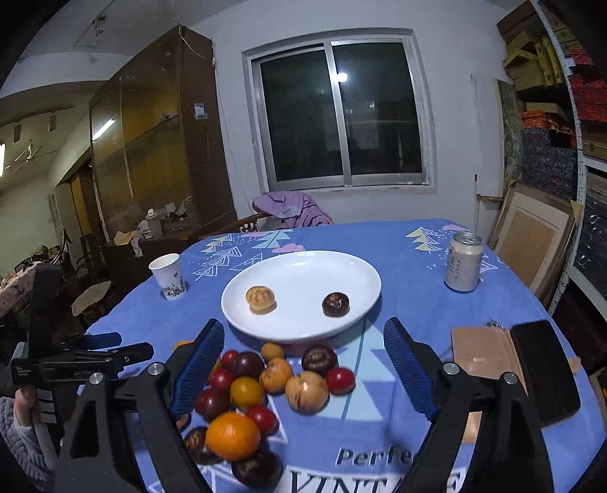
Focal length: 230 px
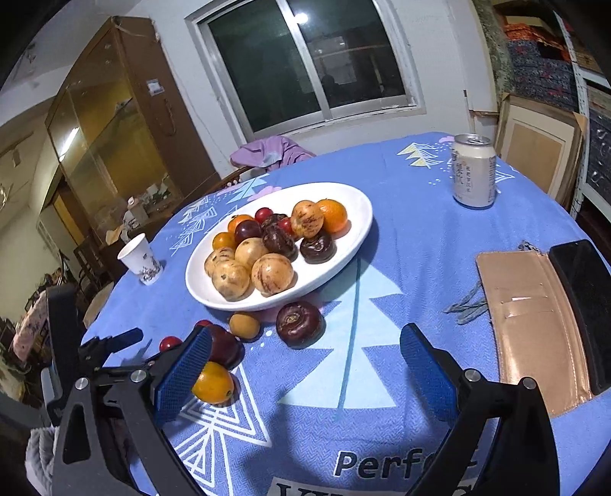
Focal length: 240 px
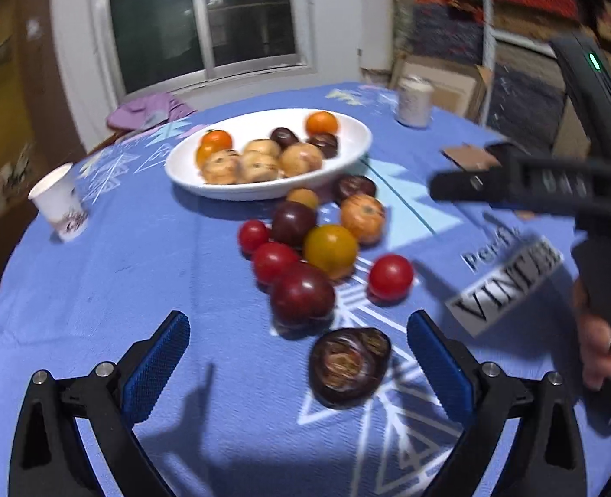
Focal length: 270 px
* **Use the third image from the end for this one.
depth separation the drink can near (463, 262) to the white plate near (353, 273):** 10.7 centimetres
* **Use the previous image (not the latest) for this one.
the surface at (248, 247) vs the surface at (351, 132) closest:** The surface at (248, 247)
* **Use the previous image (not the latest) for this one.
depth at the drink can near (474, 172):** 21.9 centimetres
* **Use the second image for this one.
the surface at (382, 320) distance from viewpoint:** 19.0 centimetres
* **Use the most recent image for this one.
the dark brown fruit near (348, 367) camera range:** 12.3 centimetres
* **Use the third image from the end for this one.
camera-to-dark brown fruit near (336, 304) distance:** 32.4 centimetres
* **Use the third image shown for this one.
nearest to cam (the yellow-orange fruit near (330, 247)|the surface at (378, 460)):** The surface at (378, 460)
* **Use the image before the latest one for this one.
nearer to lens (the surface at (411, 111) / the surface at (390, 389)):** The surface at (390, 389)
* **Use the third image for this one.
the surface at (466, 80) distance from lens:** 91.3 centimetres
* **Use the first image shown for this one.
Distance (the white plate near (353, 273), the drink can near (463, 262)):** 19.8 centimetres
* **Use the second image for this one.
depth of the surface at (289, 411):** 15.3 centimetres
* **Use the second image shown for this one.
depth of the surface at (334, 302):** 22.3 centimetres
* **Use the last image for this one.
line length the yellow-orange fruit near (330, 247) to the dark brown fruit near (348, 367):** 7.6 centimetres
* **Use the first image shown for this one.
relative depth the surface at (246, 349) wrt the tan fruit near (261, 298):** -5.0 centimetres
